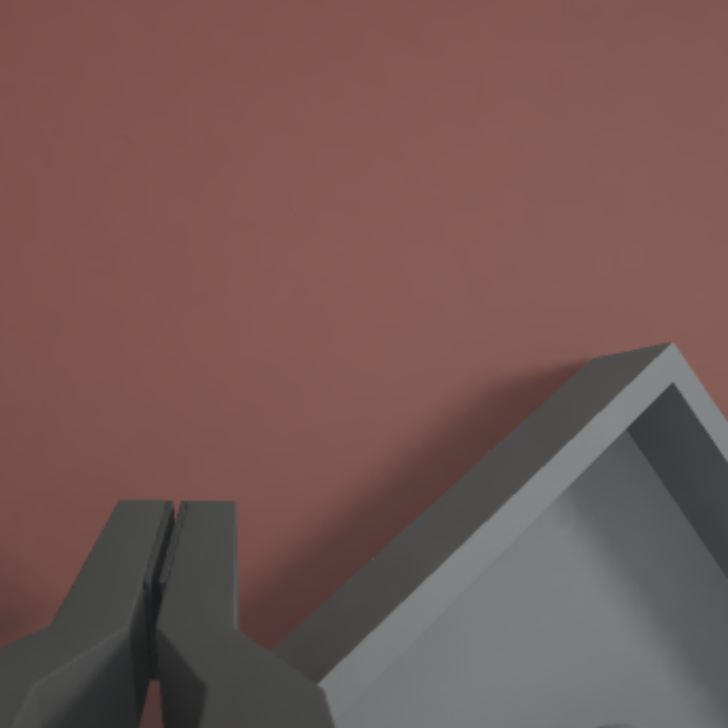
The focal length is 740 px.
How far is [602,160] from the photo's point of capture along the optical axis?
0.186 metres

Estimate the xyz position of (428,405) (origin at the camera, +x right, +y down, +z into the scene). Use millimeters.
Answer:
(13, 8, 156)

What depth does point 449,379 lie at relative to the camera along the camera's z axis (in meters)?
0.159

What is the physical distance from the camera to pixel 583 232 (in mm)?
180

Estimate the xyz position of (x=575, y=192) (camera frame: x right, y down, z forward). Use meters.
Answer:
(0.051, -0.042, 0.181)

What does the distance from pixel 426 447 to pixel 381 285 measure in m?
0.035

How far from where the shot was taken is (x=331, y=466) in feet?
0.478

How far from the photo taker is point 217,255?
142 mm

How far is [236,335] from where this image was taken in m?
0.141

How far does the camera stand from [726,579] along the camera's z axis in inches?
6.99

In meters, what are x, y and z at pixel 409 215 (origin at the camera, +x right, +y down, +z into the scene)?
(0.010, -0.033, 0.161)

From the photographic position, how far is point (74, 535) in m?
0.125

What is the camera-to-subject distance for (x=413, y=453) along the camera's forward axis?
15.3cm
